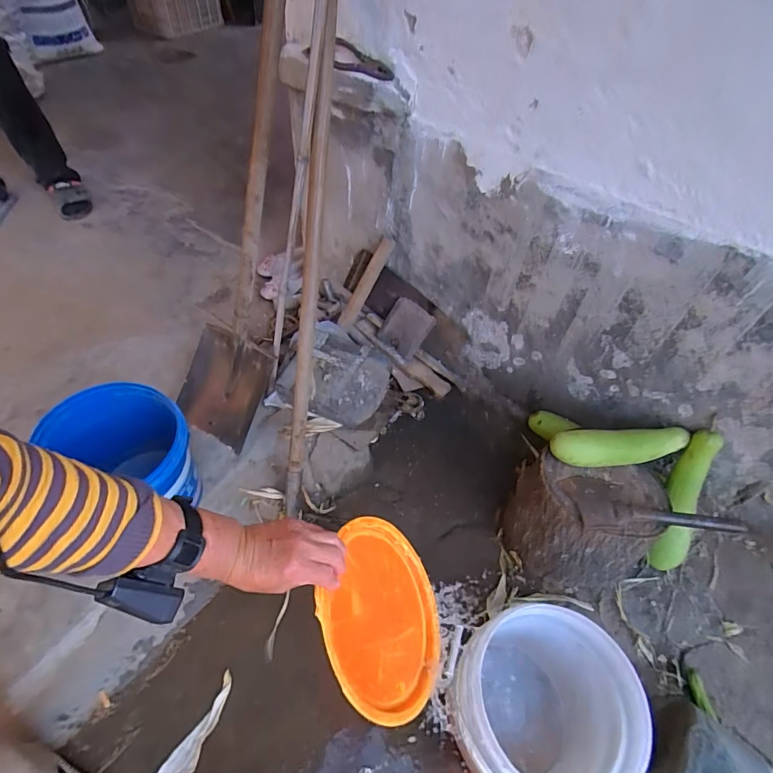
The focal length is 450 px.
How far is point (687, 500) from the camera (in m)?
0.961
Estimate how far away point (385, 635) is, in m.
0.581
